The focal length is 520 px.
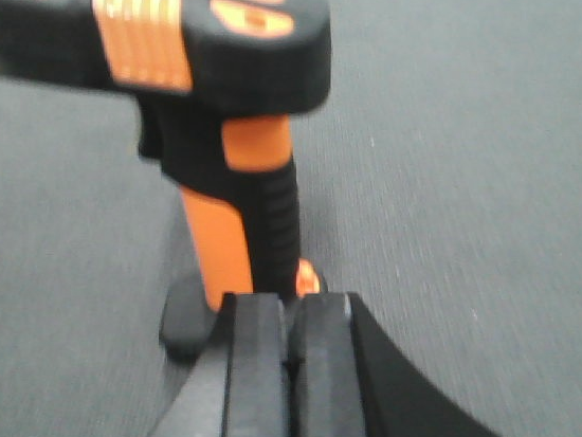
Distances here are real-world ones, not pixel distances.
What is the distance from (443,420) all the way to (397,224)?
0.239 meters

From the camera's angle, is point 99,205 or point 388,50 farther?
point 388,50

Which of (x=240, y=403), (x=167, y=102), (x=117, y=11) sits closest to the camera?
(x=240, y=403)

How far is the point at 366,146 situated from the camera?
37.3 cm

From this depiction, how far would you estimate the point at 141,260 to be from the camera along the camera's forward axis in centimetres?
30.0

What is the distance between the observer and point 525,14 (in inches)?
20.84

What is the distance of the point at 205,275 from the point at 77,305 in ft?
0.310

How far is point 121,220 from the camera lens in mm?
327

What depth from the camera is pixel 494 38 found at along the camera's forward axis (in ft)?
1.613

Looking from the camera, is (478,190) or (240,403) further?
(478,190)

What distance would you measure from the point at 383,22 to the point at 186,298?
40.1 cm

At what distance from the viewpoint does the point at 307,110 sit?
0.158 m

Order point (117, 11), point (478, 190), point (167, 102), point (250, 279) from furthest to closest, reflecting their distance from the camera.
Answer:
point (478, 190), point (250, 279), point (167, 102), point (117, 11)

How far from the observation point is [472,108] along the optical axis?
0.403 metres

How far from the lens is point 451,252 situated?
0.292 m

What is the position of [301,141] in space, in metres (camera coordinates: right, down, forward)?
(0.007, -0.057, 0.383)

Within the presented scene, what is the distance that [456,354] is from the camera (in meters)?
0.246

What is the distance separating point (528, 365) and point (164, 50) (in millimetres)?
204

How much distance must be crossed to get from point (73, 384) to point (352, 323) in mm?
188

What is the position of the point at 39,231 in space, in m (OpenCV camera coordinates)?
(-0.153, 0.008, 0.323)

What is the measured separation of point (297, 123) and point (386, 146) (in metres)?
0.072

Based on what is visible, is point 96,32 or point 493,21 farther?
point 493,21

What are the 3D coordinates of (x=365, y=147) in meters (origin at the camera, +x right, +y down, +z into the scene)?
(0.053, -0.050, 0.372)
